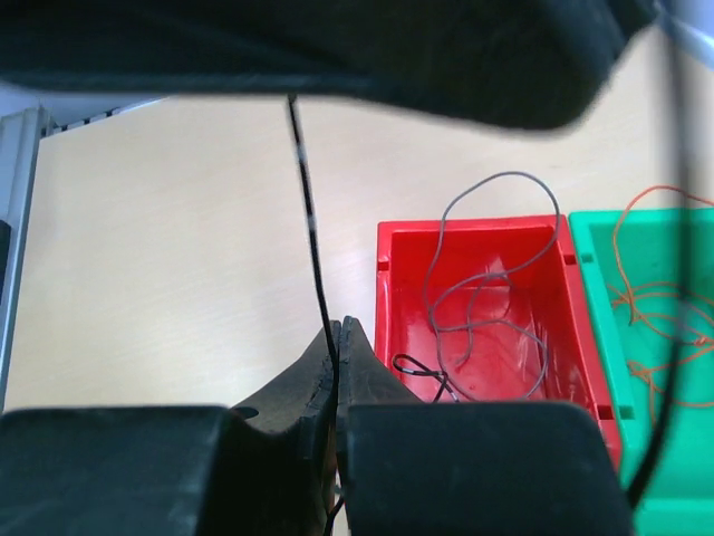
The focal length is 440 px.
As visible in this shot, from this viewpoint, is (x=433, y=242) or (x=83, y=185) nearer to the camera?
(x=433, y=242)

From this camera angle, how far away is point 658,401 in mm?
277

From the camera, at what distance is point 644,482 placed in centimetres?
24.9

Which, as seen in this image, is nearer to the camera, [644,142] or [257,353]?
[257,353]

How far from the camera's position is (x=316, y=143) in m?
0.449

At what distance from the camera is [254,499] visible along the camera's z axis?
4.2 centimetres

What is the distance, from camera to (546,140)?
0.406 metres

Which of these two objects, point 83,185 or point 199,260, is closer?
point 199,260

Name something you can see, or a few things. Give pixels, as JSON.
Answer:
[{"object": "thin dark wire", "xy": [308, 191]}, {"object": "grey wire", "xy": [492, 275]}]

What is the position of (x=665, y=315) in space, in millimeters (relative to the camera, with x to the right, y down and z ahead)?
(213, 31, 303)

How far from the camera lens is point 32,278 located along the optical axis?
1.352 feet

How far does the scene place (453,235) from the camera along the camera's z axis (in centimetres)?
27.8

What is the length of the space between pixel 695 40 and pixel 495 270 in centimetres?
37.6

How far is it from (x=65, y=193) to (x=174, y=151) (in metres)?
0.124

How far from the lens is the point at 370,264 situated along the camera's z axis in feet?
1.199

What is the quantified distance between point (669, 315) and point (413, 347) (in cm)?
17.9

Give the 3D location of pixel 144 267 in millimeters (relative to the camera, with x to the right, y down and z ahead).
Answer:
(-195, -3, 399)

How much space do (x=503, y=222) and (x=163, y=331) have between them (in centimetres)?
27.8
